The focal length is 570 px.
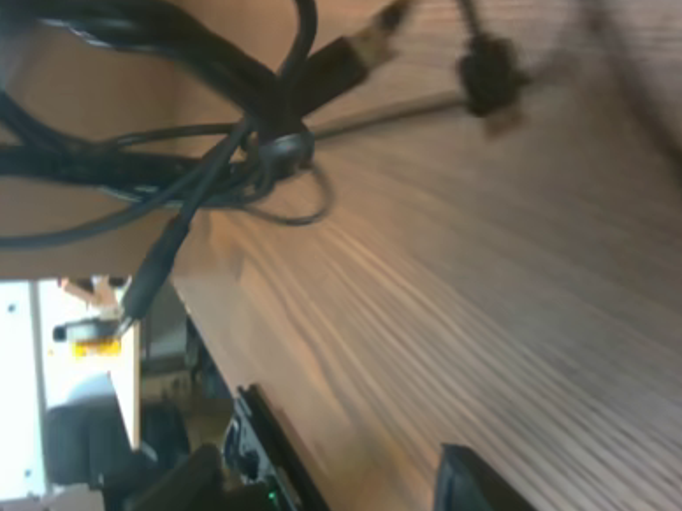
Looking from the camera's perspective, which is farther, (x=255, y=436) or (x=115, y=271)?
(x=115, y=271)

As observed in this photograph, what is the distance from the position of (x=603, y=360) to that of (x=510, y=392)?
5.5 cm

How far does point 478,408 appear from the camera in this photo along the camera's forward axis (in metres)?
0.284

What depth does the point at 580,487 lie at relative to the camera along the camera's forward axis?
231 mm

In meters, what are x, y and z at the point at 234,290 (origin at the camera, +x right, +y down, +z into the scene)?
(-0.116, 0.039, 0.624)

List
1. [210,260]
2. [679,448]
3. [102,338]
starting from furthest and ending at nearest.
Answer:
[102,338]
[210,260]
[679,448]

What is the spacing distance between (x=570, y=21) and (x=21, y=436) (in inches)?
110.97

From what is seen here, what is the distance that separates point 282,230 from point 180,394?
7.412ft

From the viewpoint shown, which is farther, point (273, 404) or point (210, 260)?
point (210, 260)

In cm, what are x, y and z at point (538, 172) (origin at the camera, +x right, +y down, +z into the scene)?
(8.4, -3.5, 24.3)

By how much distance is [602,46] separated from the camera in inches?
8.40

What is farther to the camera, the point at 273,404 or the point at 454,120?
the point at 273,404

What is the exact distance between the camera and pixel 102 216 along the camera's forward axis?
2.720 ft

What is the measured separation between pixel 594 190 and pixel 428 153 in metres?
0.108

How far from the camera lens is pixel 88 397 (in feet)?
8.205

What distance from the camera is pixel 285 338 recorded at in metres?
0.505

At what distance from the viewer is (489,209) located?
27.1 centimetres

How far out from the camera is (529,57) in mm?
244

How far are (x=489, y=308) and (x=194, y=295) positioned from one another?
58.6 cm

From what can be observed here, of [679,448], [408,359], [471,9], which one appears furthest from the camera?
[408,359]

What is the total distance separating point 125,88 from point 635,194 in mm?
743

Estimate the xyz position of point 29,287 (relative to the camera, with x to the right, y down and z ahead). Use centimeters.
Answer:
(-125.4, 12.8, 226.7)

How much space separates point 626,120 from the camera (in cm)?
20.6
